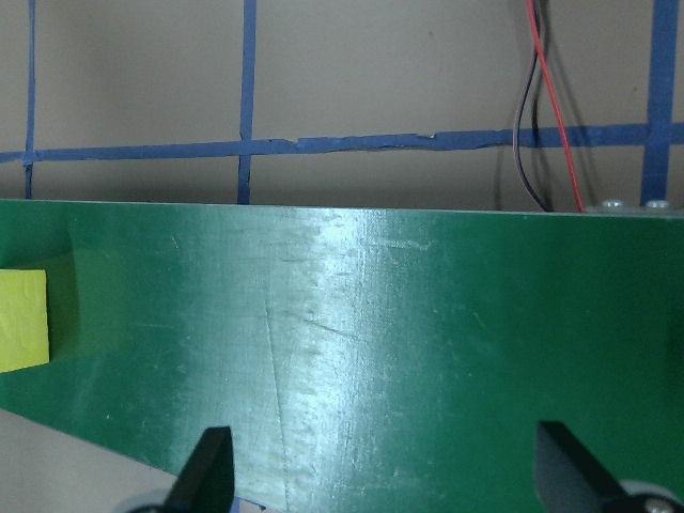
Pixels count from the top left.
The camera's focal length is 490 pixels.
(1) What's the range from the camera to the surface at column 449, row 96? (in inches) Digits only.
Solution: 10.6
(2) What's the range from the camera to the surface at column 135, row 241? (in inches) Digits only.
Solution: 11.3
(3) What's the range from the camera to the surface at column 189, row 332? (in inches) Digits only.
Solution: 10.6
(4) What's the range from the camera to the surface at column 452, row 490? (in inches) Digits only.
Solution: 8.1
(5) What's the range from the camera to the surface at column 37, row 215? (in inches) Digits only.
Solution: 12.9
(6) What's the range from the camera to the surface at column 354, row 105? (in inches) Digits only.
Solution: 11.6
